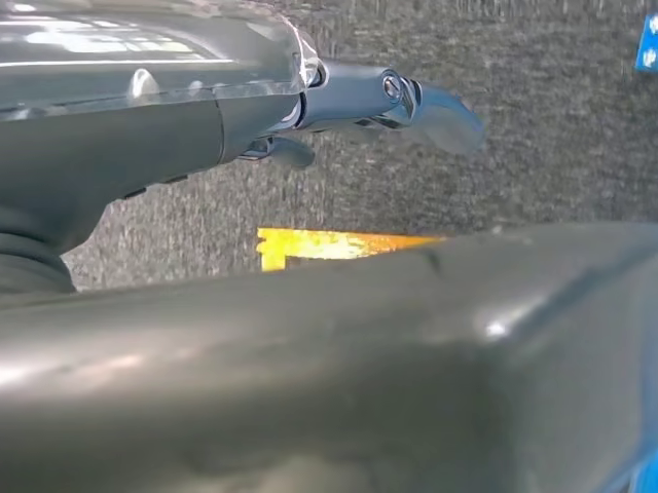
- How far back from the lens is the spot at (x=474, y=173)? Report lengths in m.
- 0.463 meters
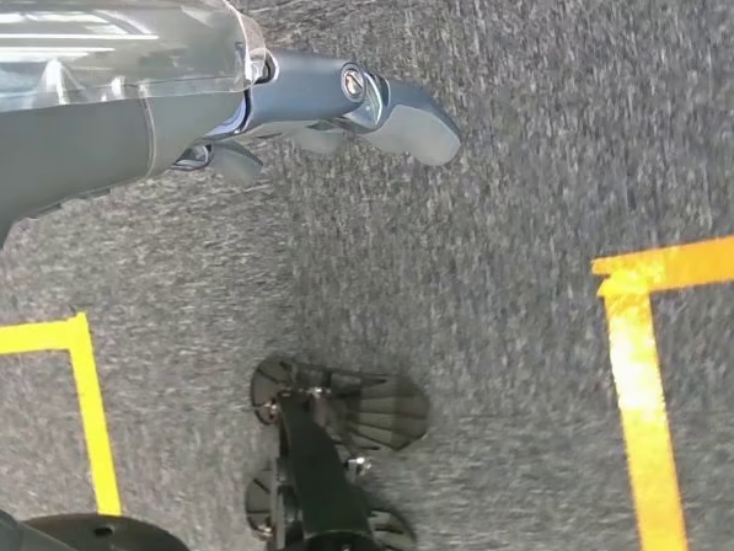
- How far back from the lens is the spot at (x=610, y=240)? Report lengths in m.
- 0.454 meters
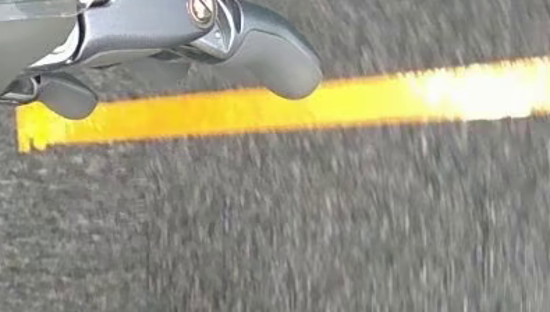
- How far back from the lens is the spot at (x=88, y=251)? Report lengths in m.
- 0.522 meters
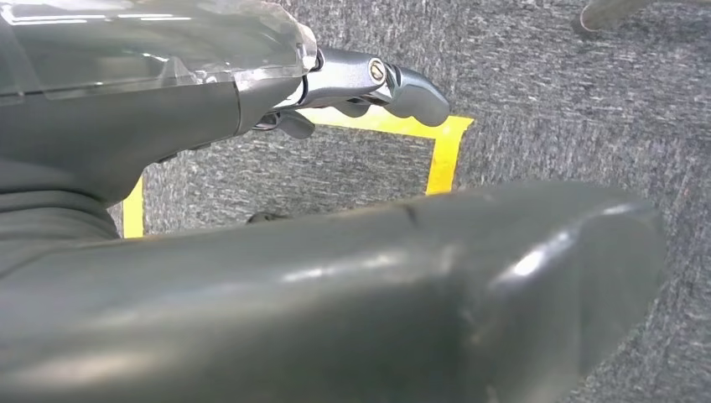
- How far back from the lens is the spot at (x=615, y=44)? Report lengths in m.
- 0.452 meters
